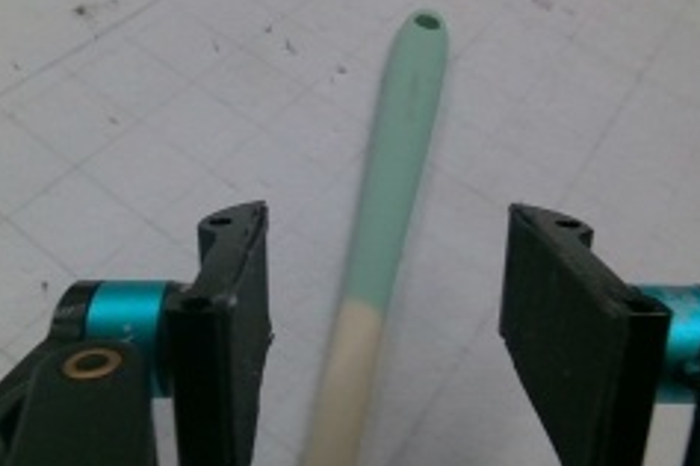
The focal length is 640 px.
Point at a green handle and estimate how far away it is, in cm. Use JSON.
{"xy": [417, 51], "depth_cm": 18.4}
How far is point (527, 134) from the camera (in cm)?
17.7
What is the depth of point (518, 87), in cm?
18.9
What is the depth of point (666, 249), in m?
0.161
